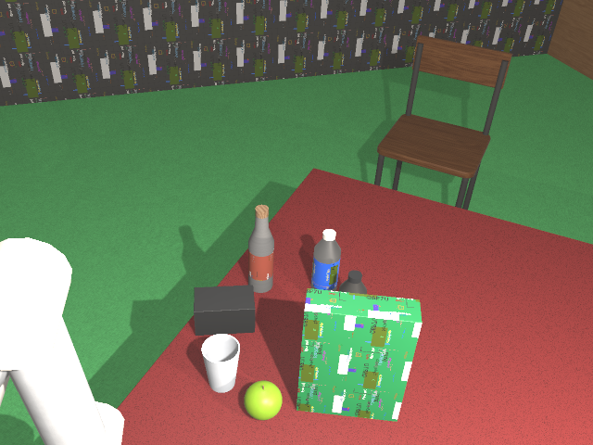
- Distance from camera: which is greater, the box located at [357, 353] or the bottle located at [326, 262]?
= bottle
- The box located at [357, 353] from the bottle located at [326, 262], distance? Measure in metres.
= 0.35
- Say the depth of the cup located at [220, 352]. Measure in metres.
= 1.21
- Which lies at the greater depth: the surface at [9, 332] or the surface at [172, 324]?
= surface at [172, 324]
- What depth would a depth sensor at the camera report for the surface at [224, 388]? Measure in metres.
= 1.20
